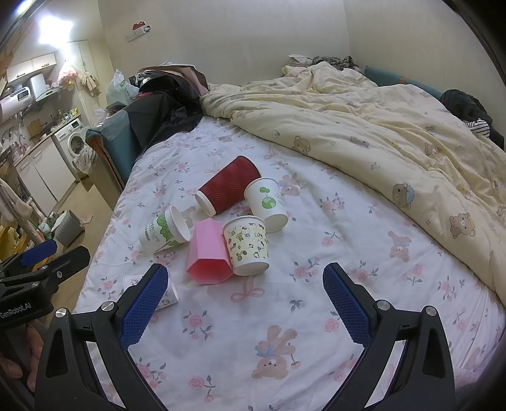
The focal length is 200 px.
Q: Which is closest to the camera between the cartoon-print cup @ (247, 245) and the green globe?
A: the cartoon-print cup
Q: Which is closest to the camera between the red ribbed cup @ (228, 185) and the rumpled yellow duvet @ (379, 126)?
A: the red ribbed cup
Q: Tell me the distance from the viewpoint to the pink faceted cup @ (207, 253). Measure in centimetres.
A: 26.2 centimeters
Q: Tell me if the cartoon-print cup @ (247, 245) would slide into a 3 centimeters opening without touching the sides.
A: no
